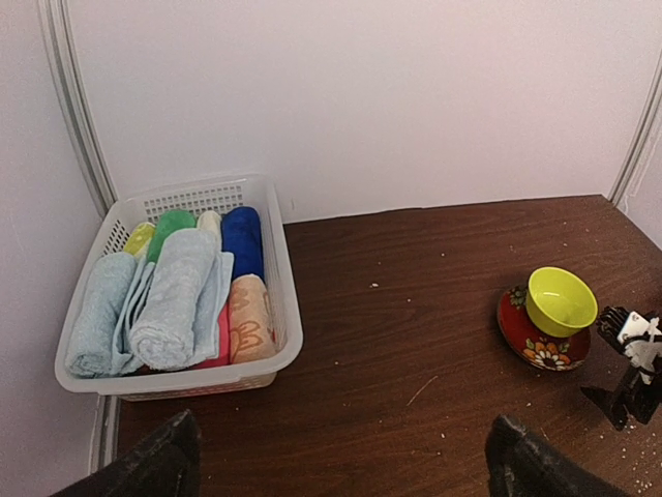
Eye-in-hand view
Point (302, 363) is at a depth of 40.6 cm.
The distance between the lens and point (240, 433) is 33.5 cm.
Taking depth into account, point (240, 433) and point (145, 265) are 22.3 cm apart.
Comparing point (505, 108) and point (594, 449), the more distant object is point (505, 108).
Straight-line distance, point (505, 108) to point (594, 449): 56.7 cm.
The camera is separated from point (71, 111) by 36.3 cm.
